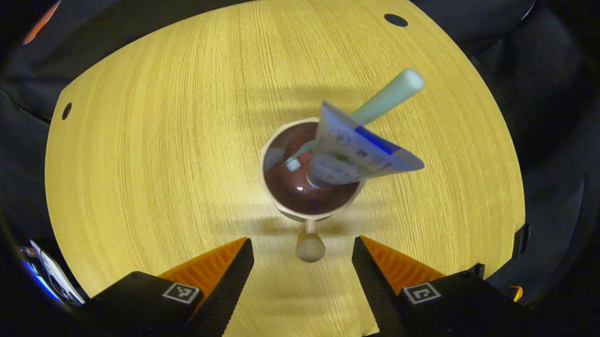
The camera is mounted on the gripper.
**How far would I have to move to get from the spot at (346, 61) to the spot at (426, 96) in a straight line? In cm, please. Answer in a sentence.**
The spot at (426, 96) lies at a distance from the spot at (346, 61) of about 15.0 cm.

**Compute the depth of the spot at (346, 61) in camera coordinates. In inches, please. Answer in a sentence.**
The spot at (346, 61) appears at a camera distance of 11.1 in.

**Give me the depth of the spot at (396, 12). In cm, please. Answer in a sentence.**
The camera sees the spot at (396, 12) at a depth of 30.6 cm.

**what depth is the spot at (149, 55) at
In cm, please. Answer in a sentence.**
Seen from the camera, the spot at (149, 55) lies at a depth of 26.7 cm.

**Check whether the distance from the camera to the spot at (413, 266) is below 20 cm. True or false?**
true

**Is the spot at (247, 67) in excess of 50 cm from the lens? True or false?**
false

